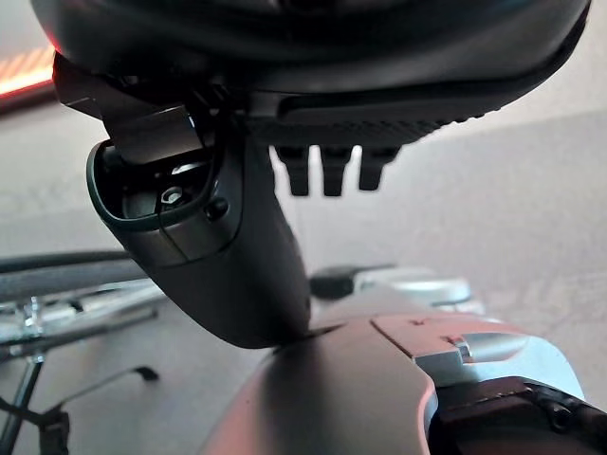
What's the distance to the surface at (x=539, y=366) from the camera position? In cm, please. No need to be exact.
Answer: 12 cm
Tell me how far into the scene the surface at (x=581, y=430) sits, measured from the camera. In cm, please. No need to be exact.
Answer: 9 cm
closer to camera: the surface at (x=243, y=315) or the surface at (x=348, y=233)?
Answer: the surface at (x=243, y=315)
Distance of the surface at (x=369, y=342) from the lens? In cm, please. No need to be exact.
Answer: 11 cm
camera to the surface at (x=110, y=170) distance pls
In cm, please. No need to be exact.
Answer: 6 cm
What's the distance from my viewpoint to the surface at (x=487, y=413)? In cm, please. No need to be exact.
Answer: 10 cm
